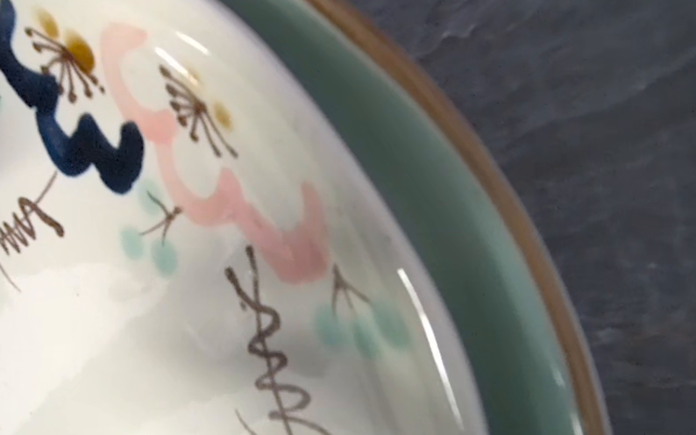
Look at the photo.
Roughly how much farther back than the surface at <338, 356> is the surface at <107, 286>? Measure in inches.
roughly 1.3 in
How far apart are the surface at <581, 27> and the surface at <107, 286> in real space, point to point? Measure in inches.
roughly 4.1 in
So how far away from us is the surface at <593, 24> in this picture? Measure in inches.
roughly 4.0 in
Report the depth value at the surface at <581, 27>. Measure in inches.
roughly 4.1 in
Q: distance between the surface at <19, 15> and the surface at <161, 331>? Measure in inches.
roughly 2.7 in
